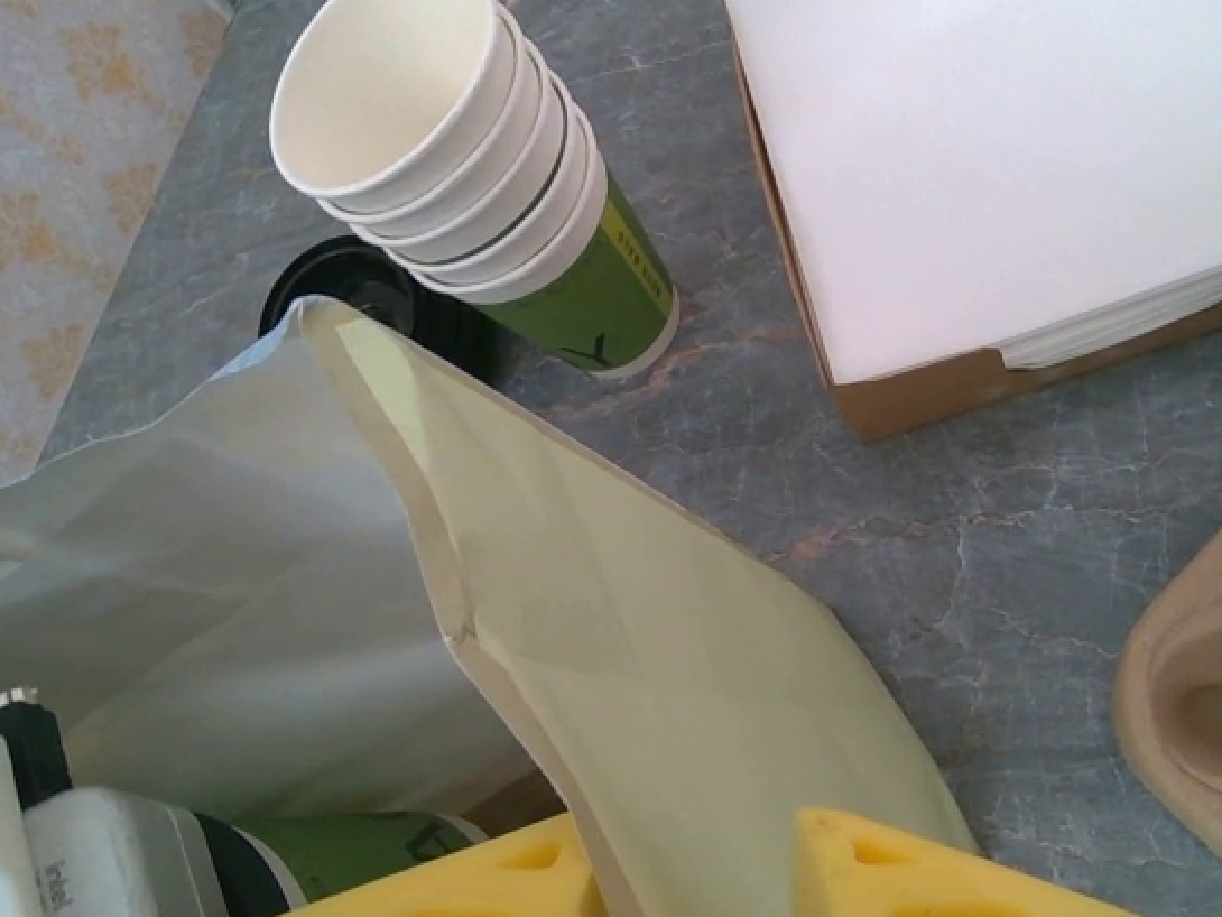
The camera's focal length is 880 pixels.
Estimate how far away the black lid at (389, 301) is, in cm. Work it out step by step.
Physical span ≈ 10.2 cm
Edges: (278, 278), (489, 323)
Span in the image = √((489 - 278)² + (323 - 278)²) = 216 px
Depth = focal length × physical span / span in the image = 880 × 10.2 / 216 = 41.6 cm
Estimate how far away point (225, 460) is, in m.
0.143
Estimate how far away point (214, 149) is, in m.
0.608
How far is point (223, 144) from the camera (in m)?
0.604
